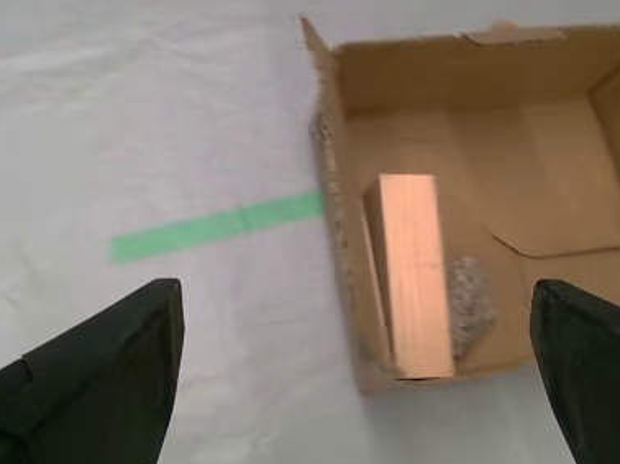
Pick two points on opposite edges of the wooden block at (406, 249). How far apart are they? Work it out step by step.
Actual size ≈ 12.3 cm
Opposite edges: (398, 175), (421, 377)
Size in pixels = √((421 - 398)² + (377 - 175)²) = 203 px
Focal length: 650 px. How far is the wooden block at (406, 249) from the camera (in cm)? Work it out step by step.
Distance from the camera = focal length × actual size / size in pixels = 650 × 12.3 / 203 = 39.4 cm
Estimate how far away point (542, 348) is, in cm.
10.2
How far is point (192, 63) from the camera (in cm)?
49.7
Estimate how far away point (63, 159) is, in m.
0.460
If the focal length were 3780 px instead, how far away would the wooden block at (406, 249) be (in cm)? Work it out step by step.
Distance from the camera = focal length × actual size / size in pixels = 3780 × 12.3 / 203 = 229.0 cm
